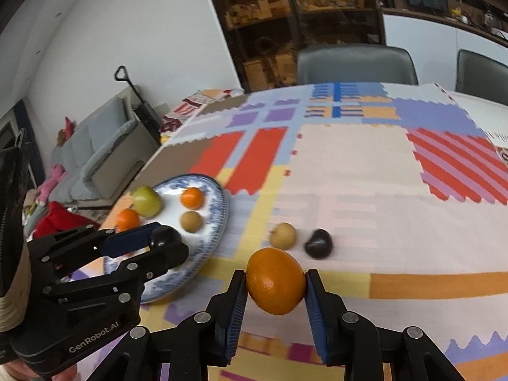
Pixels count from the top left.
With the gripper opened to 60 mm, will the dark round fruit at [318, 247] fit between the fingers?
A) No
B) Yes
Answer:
B) Yes
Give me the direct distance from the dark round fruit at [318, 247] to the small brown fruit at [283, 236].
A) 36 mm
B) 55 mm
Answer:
A) 36 mm
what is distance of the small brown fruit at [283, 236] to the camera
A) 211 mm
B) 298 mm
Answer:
A) 211 mm
